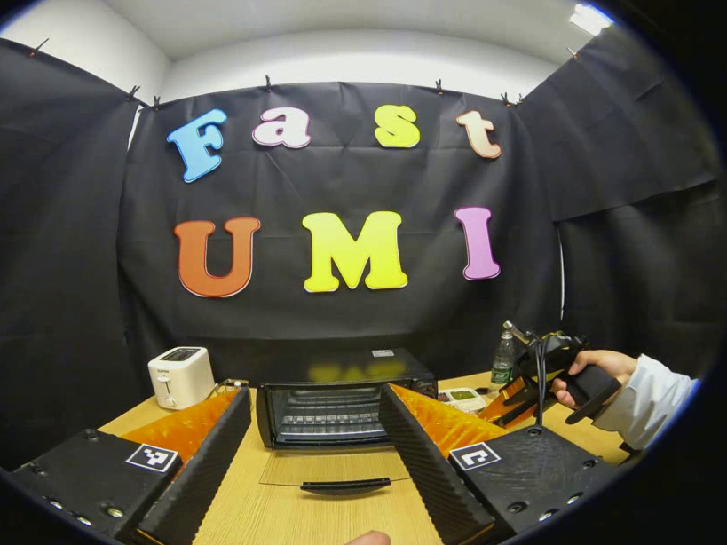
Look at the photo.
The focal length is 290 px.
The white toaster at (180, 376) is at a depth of 53.7 centimeters.
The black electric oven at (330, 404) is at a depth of 61.3 centimeters.
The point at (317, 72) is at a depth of 98.8 centimeters.
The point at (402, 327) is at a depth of 94.6 centimeters.
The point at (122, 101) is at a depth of 63.7 centimeters.
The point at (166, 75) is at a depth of 95.7 centimeters.
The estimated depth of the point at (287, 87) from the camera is 92.1 centimeters.
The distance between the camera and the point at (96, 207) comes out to 63.4 centimeters.
